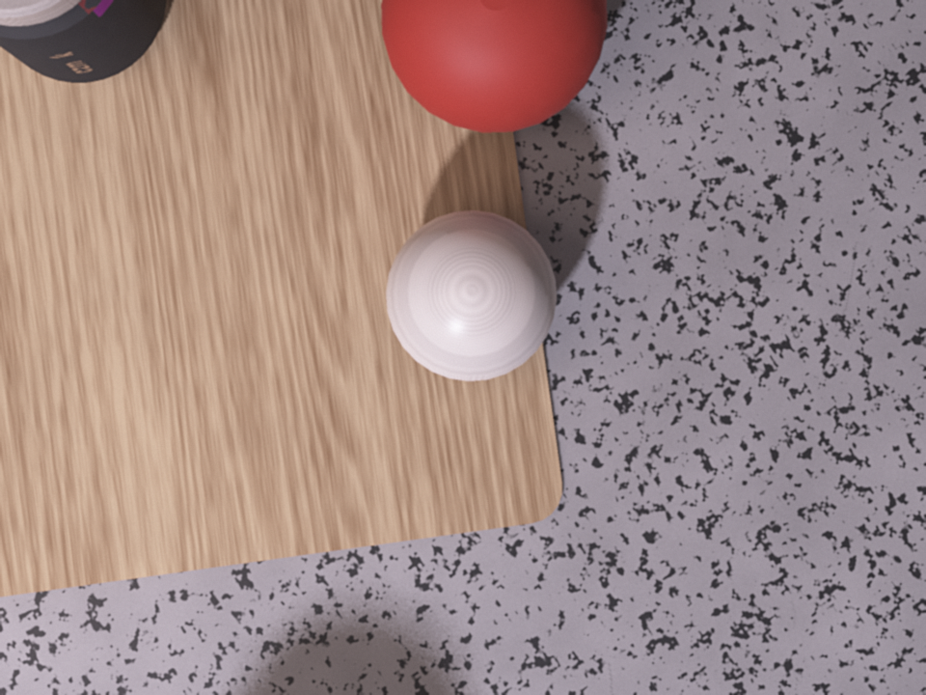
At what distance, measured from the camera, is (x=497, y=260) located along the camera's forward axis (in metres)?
0.515

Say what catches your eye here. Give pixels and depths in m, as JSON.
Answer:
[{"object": "ball", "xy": [471, 295], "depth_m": 0.512}]

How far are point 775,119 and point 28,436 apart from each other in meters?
0.285

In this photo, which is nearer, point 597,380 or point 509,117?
point 509,117

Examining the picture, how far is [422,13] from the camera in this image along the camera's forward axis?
0.508m

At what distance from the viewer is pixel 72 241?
57.0cm

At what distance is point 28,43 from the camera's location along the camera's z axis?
0.500 m

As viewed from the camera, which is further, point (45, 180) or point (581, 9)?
point (45, 180)

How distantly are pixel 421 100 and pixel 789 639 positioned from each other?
0.226 metres

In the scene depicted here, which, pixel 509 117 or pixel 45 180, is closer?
pixel 509 117

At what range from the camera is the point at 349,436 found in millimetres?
568

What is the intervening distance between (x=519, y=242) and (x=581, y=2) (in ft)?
0.257

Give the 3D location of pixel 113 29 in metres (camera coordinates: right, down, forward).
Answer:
(-0.112, -0.102, 0.521)

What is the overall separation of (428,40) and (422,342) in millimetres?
96

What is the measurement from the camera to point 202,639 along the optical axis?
0.568m

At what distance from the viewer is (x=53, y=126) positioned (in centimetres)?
57.1

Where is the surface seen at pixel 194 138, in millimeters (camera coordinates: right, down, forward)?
(-95, -74, 570)

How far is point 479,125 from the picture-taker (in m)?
0.530
